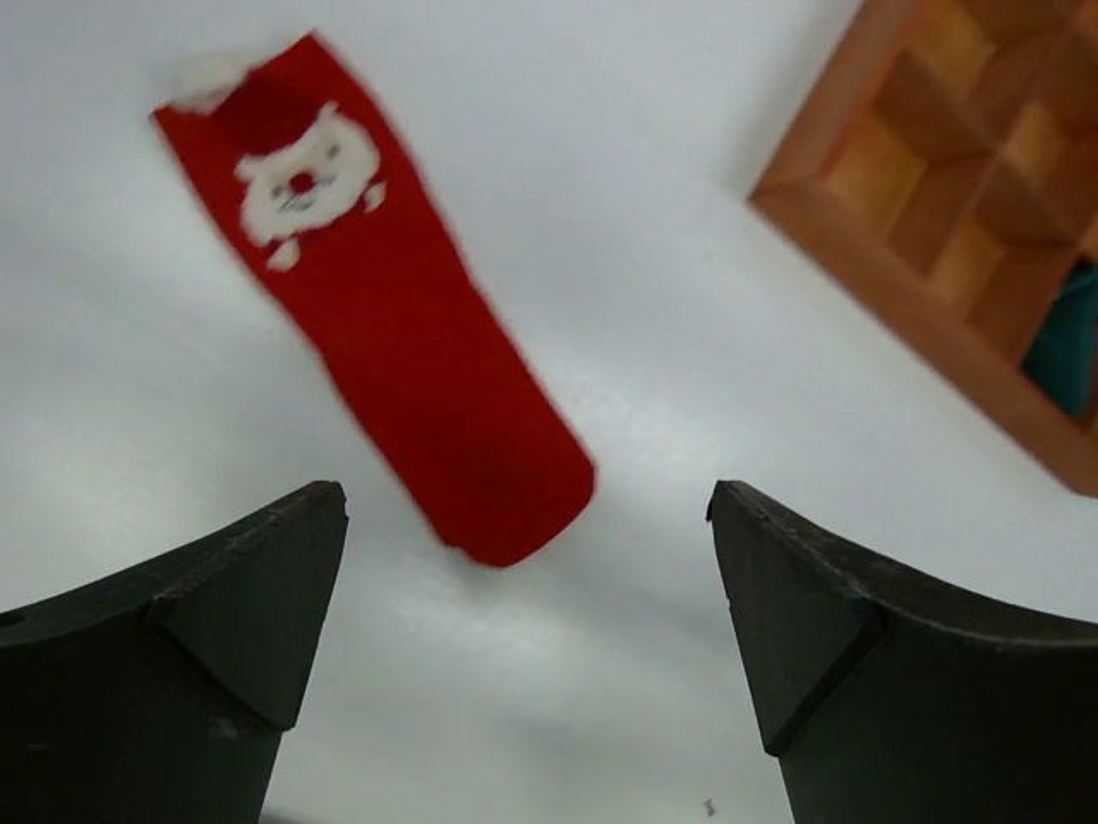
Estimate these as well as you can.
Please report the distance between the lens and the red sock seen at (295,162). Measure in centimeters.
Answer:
~27.5 centimeters
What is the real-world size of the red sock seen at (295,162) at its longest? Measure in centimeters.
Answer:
~24.0 centimeters
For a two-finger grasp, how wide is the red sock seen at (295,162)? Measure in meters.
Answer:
~0.075 meters
